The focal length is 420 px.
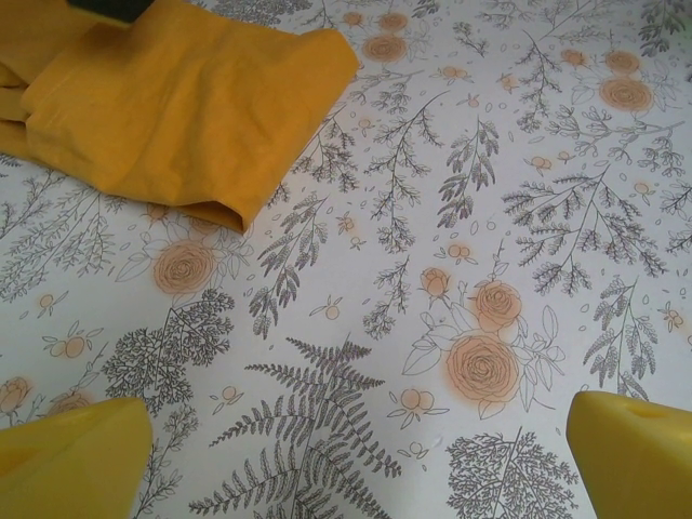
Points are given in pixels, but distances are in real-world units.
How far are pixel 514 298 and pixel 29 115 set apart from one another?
0.38m

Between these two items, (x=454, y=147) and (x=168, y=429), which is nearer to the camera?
(x=168, y=429)

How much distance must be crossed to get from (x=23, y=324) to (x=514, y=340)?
11.70 inches

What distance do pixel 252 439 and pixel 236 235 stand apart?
0.13 m

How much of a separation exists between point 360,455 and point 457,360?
0.07 meters

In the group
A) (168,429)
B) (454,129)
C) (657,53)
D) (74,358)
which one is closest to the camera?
(168,429)

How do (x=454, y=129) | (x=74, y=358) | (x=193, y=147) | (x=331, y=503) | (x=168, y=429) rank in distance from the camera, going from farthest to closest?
(x=454, y=129) > (x=193, y=147) > (x=74, y=358) > (x=168, y=429) > (x=331, y=503)

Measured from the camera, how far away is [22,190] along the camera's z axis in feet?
1.03

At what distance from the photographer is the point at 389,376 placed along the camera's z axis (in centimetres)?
23.2

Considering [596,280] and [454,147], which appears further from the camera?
[454,147]

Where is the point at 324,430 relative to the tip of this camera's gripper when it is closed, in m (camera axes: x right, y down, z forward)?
(-0.015, 0.055, 0.126)

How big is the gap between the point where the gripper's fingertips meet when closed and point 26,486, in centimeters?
5.9

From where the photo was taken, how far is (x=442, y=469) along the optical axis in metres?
0.21

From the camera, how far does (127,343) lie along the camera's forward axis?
0.25m

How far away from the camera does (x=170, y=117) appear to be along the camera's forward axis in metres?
0.31

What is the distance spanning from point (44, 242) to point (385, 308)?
0.24 metres

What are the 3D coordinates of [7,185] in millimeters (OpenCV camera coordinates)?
(-261, -57, 317)

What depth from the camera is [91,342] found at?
0.25 m

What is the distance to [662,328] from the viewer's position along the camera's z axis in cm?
23.7

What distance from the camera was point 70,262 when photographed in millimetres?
280

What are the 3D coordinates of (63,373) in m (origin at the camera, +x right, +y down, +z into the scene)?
(-0.167, 0.066, 0.242)

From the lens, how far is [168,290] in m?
0.27

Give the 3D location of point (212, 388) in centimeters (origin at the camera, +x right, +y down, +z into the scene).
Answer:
(-7.6, 7.2, 23.4)

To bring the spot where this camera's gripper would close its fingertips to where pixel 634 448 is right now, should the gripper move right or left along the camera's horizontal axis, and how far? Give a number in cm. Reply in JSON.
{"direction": "right", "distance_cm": 4.8}

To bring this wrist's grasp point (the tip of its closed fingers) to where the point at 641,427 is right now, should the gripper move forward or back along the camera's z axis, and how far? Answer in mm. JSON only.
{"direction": "back", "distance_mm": 21}

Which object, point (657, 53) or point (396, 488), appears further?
point (657, 53)

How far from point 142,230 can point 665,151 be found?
37.5 cm
